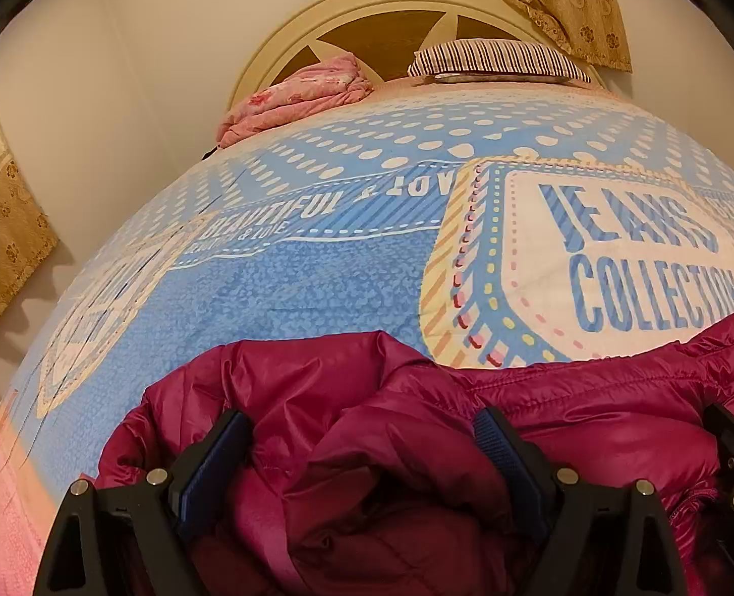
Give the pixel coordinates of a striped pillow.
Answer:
(492,59)

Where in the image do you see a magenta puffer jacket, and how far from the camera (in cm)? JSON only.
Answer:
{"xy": [382, 432], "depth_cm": 7.0}

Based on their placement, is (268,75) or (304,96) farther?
(268,75)

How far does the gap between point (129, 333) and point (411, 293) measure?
0.780 feet

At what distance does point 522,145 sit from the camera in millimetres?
287

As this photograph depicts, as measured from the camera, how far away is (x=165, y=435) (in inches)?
3.80

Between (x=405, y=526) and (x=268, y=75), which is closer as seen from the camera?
(x=405, y=526)

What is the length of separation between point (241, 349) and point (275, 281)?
0.295ft

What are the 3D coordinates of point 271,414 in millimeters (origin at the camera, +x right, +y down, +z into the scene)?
(-31, 38, 93)

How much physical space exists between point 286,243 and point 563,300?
191 millimetres

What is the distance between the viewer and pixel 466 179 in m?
0.24

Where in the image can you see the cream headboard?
(275, 54)

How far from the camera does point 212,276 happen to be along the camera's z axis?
230 mm

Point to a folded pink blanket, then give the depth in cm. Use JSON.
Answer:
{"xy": [301, 99], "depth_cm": 85.0}

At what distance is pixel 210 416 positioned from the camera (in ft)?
0.32

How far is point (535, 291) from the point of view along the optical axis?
0.463 ft

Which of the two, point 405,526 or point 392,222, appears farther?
point 392,222

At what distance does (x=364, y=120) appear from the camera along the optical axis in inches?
21.38

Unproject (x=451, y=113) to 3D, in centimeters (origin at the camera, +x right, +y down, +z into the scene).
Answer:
(14.3, -31.6, 44.9)

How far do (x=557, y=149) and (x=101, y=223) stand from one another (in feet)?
5.88

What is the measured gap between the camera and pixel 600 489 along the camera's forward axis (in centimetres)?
5.1
